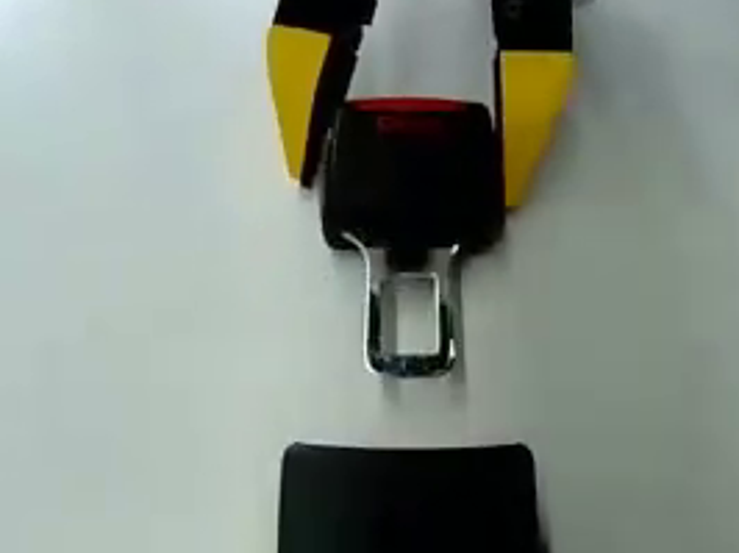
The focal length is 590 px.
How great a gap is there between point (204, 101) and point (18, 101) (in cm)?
10.4

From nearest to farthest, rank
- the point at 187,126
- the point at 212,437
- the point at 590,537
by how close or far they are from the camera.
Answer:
the point at 590,537 < the point at 212,437 < the point at 187,126

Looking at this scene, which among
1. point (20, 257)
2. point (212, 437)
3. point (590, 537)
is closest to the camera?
point (590, 537)

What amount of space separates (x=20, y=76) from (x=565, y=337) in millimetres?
273

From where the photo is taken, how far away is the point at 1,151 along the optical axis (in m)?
0.21

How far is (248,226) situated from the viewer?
0.18 meters

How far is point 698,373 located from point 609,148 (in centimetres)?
8.5

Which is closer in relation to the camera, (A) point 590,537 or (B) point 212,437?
(A) point 590,537

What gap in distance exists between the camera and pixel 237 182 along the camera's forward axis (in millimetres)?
190

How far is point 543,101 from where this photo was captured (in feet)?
0.50

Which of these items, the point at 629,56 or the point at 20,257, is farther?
the point at 629,56

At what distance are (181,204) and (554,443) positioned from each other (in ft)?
0.45

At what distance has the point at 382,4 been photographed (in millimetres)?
244

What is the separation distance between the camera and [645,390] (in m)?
0.14

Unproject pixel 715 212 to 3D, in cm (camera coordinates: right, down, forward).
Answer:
(11.6, -2.4, 17.4)

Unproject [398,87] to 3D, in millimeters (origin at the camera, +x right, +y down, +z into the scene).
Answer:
(10, -70, 210)

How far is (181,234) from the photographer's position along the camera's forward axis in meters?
0.18

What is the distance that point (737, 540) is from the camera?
11.9cm

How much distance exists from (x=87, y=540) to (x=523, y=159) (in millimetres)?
158

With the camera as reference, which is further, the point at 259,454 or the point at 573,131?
the point at 573,131

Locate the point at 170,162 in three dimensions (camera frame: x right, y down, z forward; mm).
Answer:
(-70, -41, 198)

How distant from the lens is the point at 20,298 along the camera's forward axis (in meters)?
0.17
